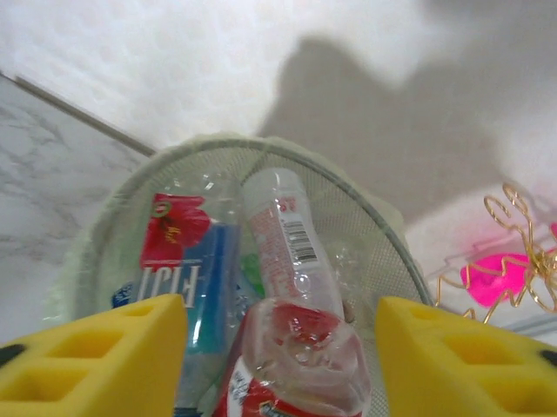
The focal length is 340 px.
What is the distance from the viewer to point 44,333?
0.07 meters

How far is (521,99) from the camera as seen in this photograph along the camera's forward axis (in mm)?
426

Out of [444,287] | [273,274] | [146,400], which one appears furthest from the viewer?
[444,287]

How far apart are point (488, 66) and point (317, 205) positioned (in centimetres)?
28.2

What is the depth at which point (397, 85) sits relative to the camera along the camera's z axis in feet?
1.44

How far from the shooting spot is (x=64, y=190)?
1.524ft

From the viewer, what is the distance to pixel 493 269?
0.58 metres

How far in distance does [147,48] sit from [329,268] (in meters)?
0.39

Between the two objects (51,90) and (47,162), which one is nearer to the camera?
(47,162)

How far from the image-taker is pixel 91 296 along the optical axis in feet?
0.50

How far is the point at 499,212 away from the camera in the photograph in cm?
56.7

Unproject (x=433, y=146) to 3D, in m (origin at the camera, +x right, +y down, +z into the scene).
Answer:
(0.229, -0.089, 0.495)

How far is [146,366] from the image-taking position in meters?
0.07

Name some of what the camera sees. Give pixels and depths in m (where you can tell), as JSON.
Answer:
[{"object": "bin", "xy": [386, 239], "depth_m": 0.311}, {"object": "blue-labelled bottle", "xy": [188, 261], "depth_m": 0.195}, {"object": "clear red-labelled bottle", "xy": [300, 351]}, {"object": "barcode bottle", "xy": [282, 230], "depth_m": 0.259}]

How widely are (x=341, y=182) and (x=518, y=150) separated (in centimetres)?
33.3

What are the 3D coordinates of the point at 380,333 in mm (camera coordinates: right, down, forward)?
(28, 34, 92)

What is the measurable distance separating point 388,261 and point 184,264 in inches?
7.66

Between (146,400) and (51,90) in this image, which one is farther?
(51,90)
